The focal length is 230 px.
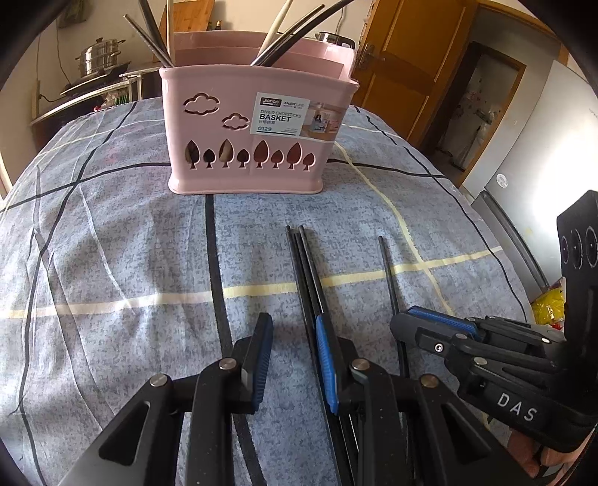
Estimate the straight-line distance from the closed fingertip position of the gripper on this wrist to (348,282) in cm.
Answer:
4.9

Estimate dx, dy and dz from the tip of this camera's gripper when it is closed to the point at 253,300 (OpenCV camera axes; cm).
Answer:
(-2.5, -1.2, 0.3)

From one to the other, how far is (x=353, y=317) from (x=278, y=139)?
0.466 ft

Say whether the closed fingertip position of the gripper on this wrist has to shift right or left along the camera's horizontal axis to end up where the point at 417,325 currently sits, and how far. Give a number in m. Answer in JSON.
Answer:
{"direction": "right", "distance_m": 0.073}

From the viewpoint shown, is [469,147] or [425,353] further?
[469,147]

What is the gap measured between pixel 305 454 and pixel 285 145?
0.687ft

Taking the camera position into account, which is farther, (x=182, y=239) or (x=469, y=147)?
(x=469, y=147)

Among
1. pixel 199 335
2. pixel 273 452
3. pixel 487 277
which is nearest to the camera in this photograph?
pixel 273 452

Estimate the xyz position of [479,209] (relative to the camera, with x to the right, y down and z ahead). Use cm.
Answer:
(75.4, -21.7, 70.5)

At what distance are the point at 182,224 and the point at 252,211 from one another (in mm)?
55

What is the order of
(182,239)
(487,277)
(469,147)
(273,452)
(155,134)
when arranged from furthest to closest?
(469,147) > (155,134) > (487,277) > (182,239) > (273,452)

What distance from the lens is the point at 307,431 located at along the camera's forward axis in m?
0.096

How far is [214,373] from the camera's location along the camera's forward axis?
0.072 metres

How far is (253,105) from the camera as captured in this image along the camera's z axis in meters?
0.132

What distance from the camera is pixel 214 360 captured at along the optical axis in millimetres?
108

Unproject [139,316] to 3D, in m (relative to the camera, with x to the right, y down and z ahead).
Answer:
(-0.092, 0.032, 0.109)

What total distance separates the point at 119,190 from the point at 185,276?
127 millimetres

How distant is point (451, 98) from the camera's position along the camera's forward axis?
1.849 meters

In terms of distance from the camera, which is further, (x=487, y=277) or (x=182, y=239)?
(x=487, y=277)

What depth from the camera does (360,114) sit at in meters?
0.431

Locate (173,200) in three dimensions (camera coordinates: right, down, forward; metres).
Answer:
(-0.102, -0.051, 0.167)

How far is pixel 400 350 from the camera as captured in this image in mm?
133

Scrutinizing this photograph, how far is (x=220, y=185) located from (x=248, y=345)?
14.3 cm

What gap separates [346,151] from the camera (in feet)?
0.916

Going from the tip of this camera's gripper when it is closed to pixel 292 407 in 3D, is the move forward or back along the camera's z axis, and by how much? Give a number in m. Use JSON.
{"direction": "back", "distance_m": 0.028}

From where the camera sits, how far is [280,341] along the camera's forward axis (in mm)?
123

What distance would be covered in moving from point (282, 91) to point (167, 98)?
0.269 ft
